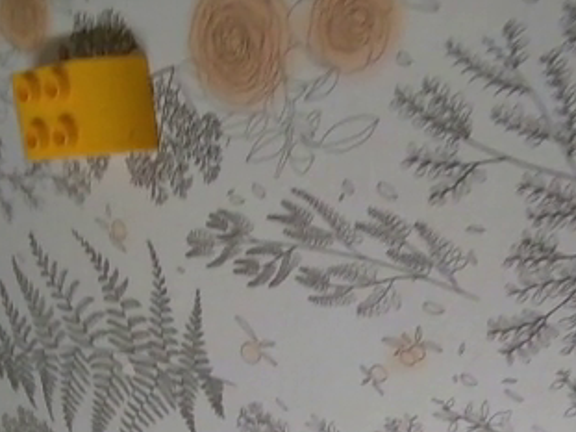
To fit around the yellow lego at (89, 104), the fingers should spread 3.1 centimeters.
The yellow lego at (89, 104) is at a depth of 24.4 centimeters.
